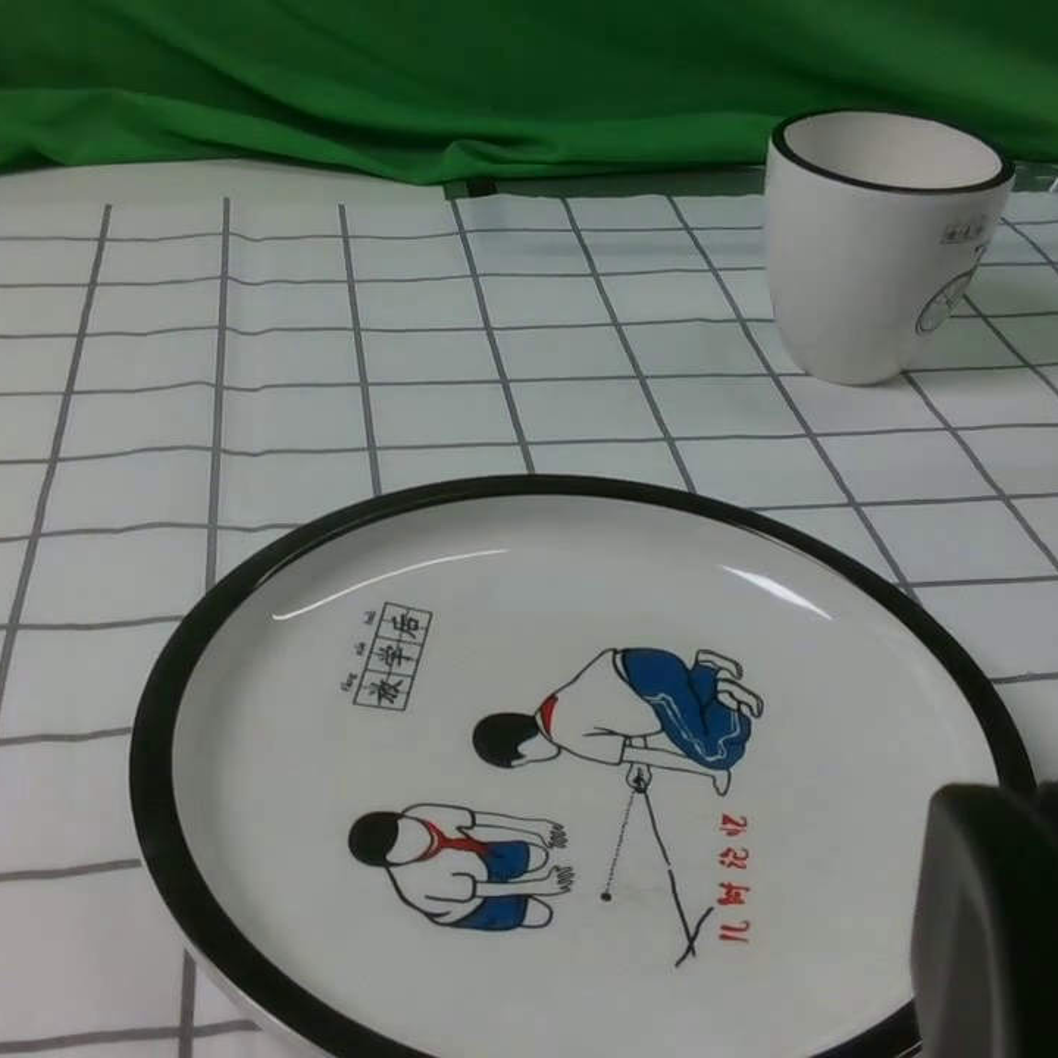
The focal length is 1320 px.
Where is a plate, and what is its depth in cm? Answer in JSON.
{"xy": [553, 736], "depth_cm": 30.9}
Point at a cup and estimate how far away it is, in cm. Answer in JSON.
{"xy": [894, 225], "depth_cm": 41.4}
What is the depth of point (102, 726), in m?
0.31
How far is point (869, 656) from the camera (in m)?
0.33
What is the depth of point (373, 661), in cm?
32.5
